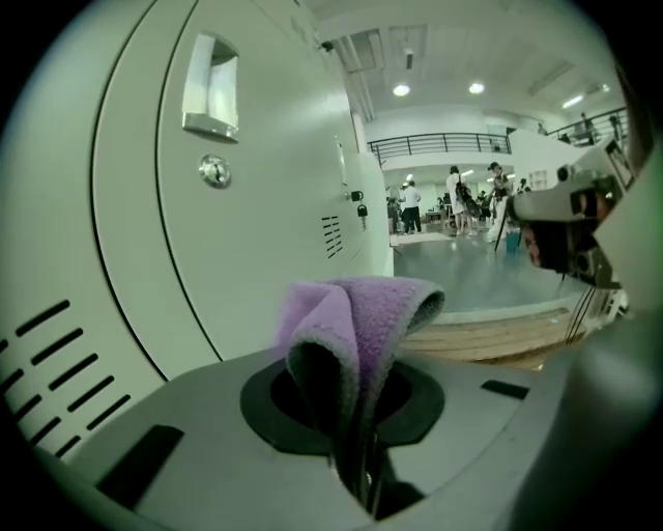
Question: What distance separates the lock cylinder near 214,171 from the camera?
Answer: roughly 0.070 m

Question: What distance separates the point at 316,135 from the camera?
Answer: roughly 0.193 m

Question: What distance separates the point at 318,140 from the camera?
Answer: roughly 0.199 m

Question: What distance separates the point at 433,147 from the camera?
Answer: roughly 4.434 m

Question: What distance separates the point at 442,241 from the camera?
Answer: roughly 2.806 m

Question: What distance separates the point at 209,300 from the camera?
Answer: roughly 0.070 m

